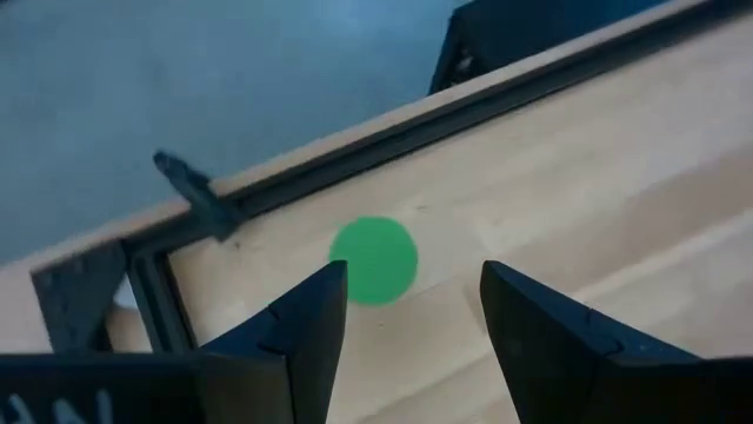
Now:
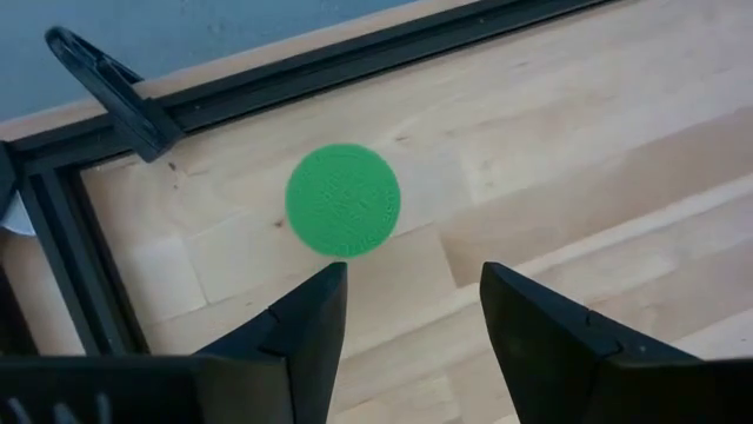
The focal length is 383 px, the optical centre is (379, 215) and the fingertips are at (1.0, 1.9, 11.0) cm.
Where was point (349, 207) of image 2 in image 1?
[377, 267]
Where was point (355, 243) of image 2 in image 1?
[383, 295]
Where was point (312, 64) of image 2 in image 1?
[346, 155]
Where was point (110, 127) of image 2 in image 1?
[192, 219]
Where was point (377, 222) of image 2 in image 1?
[400, 276]
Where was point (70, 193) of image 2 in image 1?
[162, 273]
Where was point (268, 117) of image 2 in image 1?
[311, 200]
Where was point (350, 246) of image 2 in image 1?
[378, 298]
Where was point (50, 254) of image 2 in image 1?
[147, 321]
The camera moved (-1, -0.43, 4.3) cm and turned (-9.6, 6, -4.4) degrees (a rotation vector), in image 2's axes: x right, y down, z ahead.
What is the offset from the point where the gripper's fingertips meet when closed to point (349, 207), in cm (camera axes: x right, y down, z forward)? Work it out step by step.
Same point in image 1: (377, 267)
Lens distortion: small, but the parallax is too slight for a reliable depth
Depth ≈ 14.5 cm
Right of the camera = (x - centre x) · depth / focal length = (349 - 379) · 14.5 / 383 = -1.1 cm
Down from the camera = (y - centre y) · depth / focal length = (207 - 215) · 14.5 / 383 = -0.3 cm
Offset = (right, down, depth) - fingertips = (-1.1, -0.3, 14.5) - (1.0, 1.9, 11.0) = (-2.1, -2.2, 3.5) cm
Is that point where the fingertips would close? no
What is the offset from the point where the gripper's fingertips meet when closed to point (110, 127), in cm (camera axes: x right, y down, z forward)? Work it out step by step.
Same point in image 1: (192, 219)
Lens distortion: small, but the parallax is too slight for a reliable depth
Depth ≈ 21.2 cm
Right of the camera ≈ -15.2 cm
Down from the camera ≈ -4.9 cm
Offset = (right, down, depth) - fingertips = (-15.2, -4.9, 21.2) - (1.0, 1.9, 11.0) = (-16.2, -6.8, 10.2) cm
Is that point where the fingertips would close? no
